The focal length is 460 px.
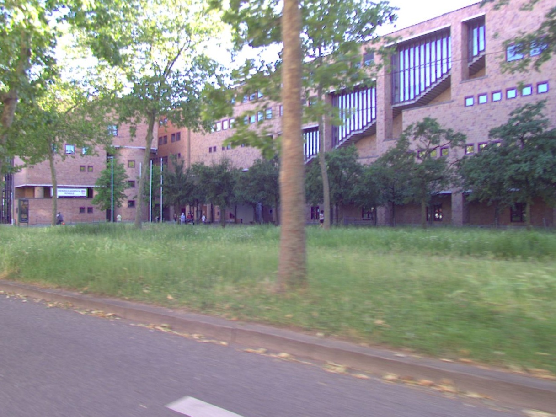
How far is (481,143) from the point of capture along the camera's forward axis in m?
43.5

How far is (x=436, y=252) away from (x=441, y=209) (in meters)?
37.7

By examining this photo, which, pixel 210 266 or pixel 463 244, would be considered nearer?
pixel 210 266

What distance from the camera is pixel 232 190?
3944 centimetres

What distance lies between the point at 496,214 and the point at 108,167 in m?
49.5

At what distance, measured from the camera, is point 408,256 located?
13.9 meters

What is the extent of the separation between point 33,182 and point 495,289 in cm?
7446

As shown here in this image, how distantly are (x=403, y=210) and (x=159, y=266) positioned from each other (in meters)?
47.9

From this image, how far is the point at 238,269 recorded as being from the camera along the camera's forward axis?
8.51m

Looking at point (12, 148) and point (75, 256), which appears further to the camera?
point (12, 148)

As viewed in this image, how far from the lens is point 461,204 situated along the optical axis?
44.8m

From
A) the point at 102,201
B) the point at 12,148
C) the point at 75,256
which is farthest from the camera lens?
the point at 102,201

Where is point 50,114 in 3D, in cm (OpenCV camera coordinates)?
(-736, -296, 1417)

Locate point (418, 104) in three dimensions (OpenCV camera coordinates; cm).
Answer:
(1503, -1095, 5047)

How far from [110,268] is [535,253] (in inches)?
449

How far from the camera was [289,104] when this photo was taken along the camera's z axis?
304 inches

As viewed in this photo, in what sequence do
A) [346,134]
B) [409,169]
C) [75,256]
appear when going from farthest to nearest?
[346,134] → [409,169] → [75,256]

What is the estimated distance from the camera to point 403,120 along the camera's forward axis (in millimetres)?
49160

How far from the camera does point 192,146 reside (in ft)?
257

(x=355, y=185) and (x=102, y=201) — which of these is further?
(x=102, y=201)

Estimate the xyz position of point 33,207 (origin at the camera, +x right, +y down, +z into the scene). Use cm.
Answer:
(-3824, -16, 6832)

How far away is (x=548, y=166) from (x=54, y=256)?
2365cm

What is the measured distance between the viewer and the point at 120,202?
2958 inches
